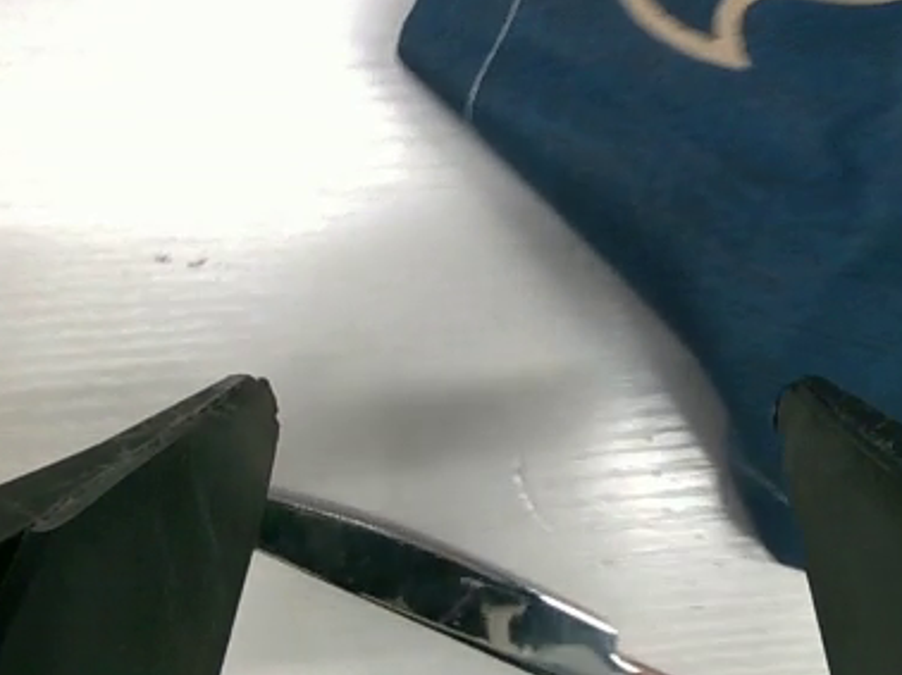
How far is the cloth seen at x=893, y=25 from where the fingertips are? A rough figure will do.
135 millimetres
